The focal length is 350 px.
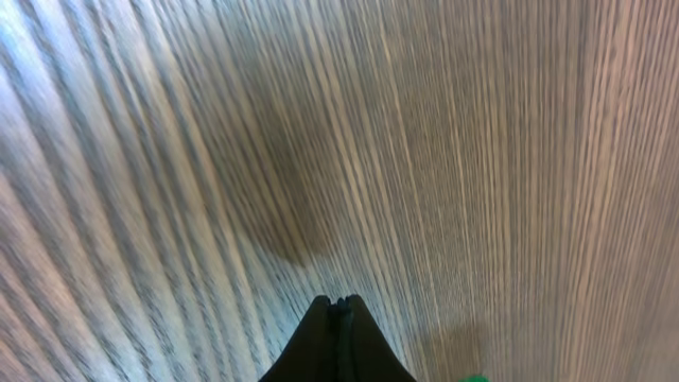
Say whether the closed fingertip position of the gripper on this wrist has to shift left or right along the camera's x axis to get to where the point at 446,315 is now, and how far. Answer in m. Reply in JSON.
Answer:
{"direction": "right", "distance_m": 0.042}

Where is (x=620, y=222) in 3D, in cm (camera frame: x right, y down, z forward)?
(11.6, 1.3, 14.1)

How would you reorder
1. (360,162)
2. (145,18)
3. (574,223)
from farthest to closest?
(574,223) > (360,162) > (145,18)

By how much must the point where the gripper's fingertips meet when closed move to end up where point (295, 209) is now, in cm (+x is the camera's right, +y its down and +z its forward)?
(-1.2, -2.9, 0.3)

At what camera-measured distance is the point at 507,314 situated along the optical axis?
143 millimetres

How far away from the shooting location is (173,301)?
0.098m

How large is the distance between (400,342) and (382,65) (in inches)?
3.90

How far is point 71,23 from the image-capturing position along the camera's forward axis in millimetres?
70

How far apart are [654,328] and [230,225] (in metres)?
0.223

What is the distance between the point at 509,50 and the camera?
3.91 inches

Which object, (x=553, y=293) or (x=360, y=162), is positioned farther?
(x=553, y=293)

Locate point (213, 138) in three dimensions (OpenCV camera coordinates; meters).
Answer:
(-0.031, -0.013, 0.085)

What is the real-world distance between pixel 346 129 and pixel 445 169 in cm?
3.5

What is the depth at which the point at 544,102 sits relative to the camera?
0.358 ft

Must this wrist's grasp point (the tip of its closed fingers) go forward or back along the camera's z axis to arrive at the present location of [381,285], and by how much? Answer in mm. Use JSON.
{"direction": "forward", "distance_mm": 22}

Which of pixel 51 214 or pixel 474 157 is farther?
pixel 474 157

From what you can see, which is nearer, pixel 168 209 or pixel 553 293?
pixel 168 209

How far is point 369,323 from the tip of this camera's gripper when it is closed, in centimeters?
2.2

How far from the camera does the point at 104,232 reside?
8.6 centimetres

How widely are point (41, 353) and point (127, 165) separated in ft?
0.198

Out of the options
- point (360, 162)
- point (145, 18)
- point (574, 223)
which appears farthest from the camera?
point (574, 223)

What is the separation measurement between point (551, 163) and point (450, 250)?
0.046 meters

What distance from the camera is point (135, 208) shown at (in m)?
0.086

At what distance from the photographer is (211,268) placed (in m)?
0.098

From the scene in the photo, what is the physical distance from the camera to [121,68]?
7.5 cm

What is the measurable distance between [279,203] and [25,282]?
6.6cm

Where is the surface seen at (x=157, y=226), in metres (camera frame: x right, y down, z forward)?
(-0.048, 0.009, 0.089)
